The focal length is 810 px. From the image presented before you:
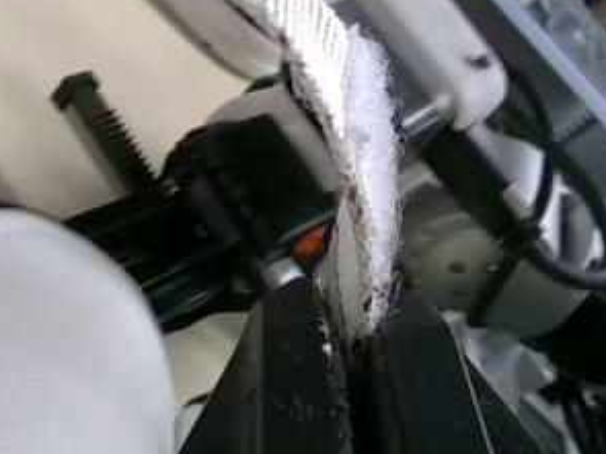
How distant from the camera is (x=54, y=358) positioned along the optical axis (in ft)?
0.435

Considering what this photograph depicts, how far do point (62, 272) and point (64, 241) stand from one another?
14 millimetres

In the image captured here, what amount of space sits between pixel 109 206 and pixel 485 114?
0.095m

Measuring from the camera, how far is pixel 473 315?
0.984 feet

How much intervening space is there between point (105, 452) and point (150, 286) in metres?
0.077

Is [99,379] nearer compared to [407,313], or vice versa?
[407,313]

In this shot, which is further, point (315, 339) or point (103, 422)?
point (103, 422)

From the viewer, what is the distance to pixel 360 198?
7.7 centimetres

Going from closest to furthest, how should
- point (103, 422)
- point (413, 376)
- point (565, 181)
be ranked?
point (413, 376) → point (103, 422) → point (565, 181)

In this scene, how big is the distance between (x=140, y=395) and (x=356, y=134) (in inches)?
3.53

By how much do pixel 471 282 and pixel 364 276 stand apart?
0.213 metres

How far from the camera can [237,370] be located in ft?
0.239

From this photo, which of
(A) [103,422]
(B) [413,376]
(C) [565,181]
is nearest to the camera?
(B) [413,376]

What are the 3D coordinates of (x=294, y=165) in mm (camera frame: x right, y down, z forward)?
(-2, -16, 213)

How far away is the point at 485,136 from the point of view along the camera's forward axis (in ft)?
0.650

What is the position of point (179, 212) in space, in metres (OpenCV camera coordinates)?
(-0.032, -0.004, 0.209)

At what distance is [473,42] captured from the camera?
19.0cm

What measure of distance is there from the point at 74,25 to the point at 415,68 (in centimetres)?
18.6

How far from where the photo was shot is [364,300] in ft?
0.263

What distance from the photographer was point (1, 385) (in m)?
0.119

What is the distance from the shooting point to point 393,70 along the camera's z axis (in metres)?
0.189

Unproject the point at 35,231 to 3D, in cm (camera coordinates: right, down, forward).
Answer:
(-5.6, 0.1, 16.8)
